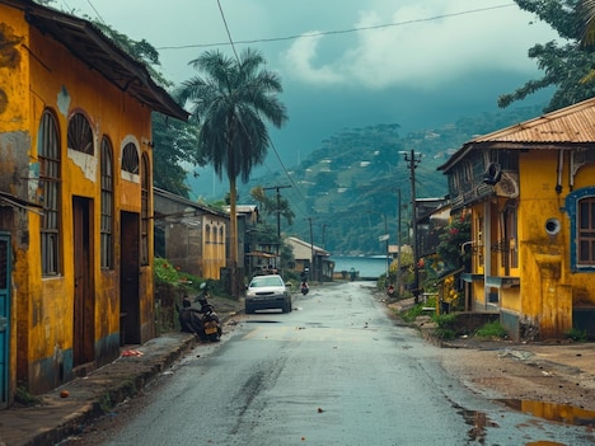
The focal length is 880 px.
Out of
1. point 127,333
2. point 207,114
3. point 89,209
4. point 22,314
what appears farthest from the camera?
point 207,114

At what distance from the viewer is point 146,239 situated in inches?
849

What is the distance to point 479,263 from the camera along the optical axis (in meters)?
28.8

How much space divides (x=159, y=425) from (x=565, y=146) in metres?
14.4

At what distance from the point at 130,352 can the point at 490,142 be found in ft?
32.7

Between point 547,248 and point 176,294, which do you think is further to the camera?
point 176,294

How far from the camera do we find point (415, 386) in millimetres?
13664

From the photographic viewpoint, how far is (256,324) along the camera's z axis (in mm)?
31491

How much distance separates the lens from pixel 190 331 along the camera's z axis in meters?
24.8

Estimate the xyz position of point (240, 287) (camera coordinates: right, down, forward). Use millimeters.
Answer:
(-3302, 3792, 51894)

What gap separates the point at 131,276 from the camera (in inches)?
802

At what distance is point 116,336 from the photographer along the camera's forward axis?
17706 mm

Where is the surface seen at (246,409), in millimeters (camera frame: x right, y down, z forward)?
(-658, 2394, 11364)

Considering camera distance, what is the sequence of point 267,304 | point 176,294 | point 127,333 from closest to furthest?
1. point 127,333
2. point 176,294
3. point 267,304

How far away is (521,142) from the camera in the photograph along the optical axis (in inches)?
848

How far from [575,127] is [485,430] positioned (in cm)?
1457

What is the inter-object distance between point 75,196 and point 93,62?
237cm

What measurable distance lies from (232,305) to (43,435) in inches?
1354

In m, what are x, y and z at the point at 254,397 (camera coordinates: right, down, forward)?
(-0.60, 2.47, 12.55)

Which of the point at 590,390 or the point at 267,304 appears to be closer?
the point at 590,390

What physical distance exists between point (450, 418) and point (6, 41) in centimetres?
757

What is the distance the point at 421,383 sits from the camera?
14204 millimetres

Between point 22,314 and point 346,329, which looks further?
point 346,329
